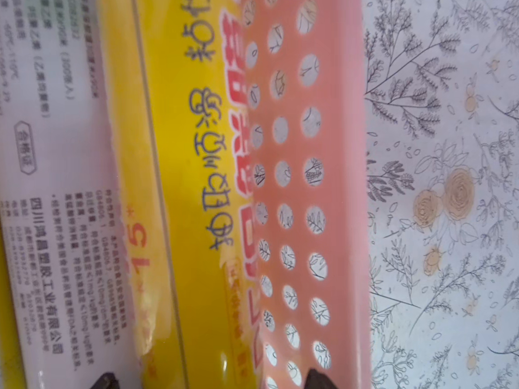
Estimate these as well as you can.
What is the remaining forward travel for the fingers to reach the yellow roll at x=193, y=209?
1.2 centimeters
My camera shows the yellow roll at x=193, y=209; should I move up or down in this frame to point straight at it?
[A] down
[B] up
B
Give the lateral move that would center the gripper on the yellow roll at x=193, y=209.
0.7 centimeters to the left
